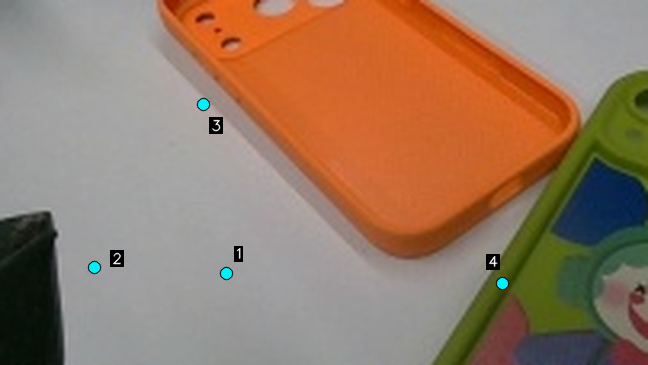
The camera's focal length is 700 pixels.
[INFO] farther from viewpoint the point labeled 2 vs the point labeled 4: The point labeled 2.
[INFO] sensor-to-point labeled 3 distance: 24.2 cm.
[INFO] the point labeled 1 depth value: 19.5 cm.
